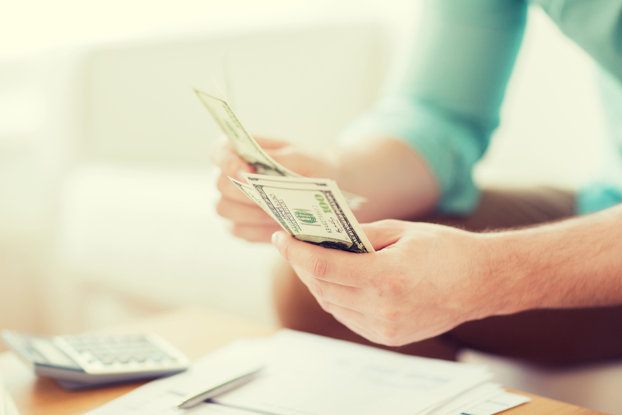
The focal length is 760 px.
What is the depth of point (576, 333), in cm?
70.2
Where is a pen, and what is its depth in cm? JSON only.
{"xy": [219, 387], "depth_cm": 53.4}
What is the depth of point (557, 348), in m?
0.715
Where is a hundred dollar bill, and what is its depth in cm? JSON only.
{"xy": [252, 145], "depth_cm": 54.2}
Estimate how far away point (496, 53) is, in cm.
80.5
